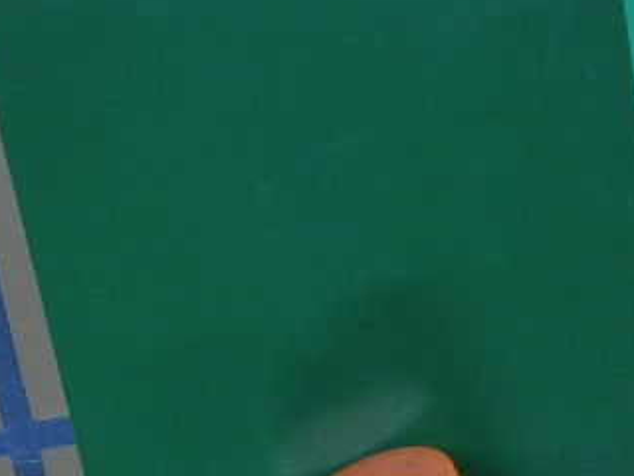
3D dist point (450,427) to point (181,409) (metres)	0.07
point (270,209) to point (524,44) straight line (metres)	0.07
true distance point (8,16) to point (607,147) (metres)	0.14
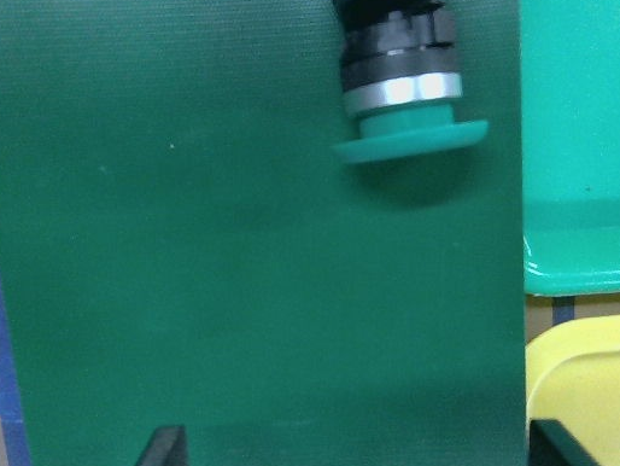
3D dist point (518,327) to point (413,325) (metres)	0.03
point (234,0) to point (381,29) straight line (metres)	0.04
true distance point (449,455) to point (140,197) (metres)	0.12
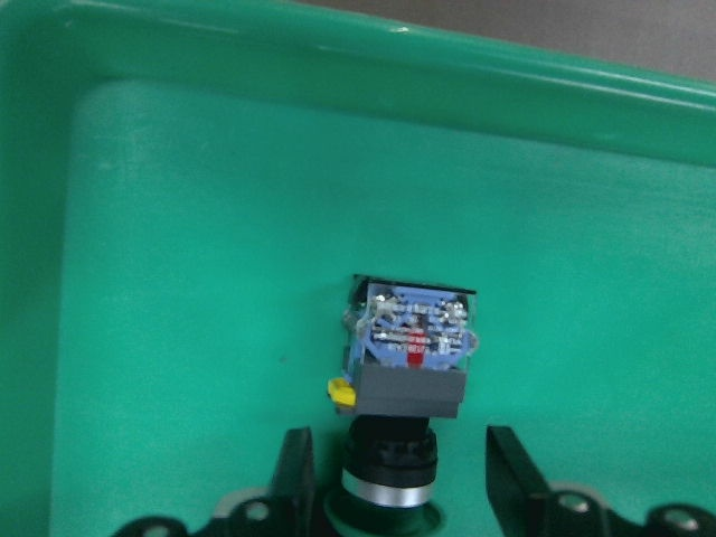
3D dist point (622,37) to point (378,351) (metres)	0.14
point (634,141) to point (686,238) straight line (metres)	0.05
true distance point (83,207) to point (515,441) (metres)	0.15
